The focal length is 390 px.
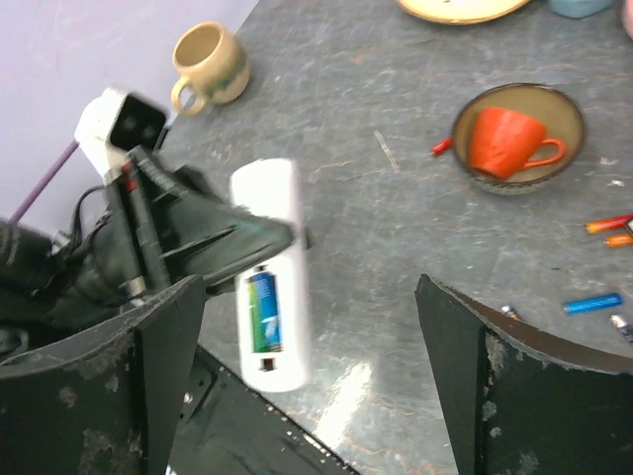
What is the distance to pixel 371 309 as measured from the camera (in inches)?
15.77

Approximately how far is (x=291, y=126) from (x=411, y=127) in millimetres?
169

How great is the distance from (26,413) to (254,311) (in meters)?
0.172

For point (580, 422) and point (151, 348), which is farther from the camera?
point (151, 348)

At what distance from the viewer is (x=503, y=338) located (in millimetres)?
87

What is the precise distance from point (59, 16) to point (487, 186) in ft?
1.936

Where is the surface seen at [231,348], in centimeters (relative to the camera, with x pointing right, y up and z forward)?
(-9.5, -12.7, 44.2)

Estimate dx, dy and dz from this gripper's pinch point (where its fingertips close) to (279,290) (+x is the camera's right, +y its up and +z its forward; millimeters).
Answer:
(-19, -12, 78)

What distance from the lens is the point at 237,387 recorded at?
419mm

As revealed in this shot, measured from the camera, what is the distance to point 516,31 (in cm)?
46.4

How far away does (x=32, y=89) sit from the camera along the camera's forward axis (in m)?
0.529

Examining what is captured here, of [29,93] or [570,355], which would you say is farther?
[29,93]

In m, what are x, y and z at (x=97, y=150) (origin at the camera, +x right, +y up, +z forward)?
(-0.145, 0.058, 0.256)

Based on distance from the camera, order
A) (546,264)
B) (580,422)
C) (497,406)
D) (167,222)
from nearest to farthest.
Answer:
(580,422)
(497,406)
(167,222)
(546,264)

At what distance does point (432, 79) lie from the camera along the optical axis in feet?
1.581

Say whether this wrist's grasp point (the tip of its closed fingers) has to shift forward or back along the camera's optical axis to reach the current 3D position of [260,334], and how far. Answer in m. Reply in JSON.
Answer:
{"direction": "forward", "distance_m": 0.077}

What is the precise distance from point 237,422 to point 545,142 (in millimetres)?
410

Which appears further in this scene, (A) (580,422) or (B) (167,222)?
(B) (167,222)

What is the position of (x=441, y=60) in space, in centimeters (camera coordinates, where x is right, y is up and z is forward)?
(16.1, 22.5, 48.8)

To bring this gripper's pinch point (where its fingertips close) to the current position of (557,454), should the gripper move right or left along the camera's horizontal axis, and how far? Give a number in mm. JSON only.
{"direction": "right", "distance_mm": 46}

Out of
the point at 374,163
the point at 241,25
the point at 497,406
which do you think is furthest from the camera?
the point at 241,25

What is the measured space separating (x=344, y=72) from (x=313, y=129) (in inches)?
3.85

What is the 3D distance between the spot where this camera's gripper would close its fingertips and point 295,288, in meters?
0.081

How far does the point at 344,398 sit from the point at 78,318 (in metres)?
0.244

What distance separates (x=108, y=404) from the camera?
0.082 metres

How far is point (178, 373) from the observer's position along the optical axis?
0.404ft

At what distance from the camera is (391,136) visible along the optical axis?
0.472 meters
